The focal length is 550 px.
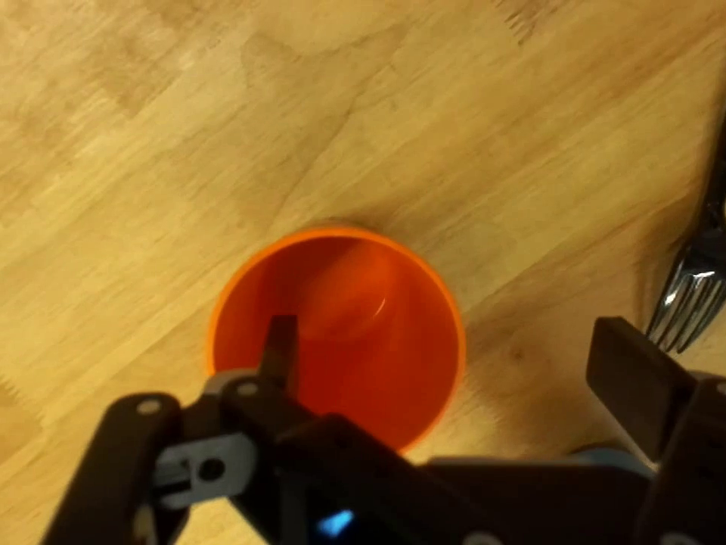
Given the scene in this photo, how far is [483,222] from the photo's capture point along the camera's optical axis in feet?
0.801

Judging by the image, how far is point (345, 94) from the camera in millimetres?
227

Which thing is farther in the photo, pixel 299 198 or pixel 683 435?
pixel 299 198

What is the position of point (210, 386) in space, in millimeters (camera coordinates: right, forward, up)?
(-35, 124, -26)

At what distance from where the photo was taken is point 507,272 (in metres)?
0.250

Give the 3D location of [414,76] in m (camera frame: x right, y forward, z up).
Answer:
(0.021, 0.227, 0.080)

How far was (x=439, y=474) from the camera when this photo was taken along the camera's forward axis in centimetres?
9.3

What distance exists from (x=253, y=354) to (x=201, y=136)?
3.71 inches

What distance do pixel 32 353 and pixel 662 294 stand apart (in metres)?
0.280

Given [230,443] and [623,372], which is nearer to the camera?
[230,443]

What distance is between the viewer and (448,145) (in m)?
0.235

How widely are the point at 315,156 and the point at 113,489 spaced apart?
17.0cm

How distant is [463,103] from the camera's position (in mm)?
231

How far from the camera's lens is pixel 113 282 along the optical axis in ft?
0.785

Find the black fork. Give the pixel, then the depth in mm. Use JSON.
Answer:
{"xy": [707, 254], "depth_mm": 240}

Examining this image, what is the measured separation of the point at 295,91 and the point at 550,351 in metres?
0.163

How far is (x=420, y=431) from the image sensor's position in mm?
174

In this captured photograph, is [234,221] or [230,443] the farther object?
[234,221]
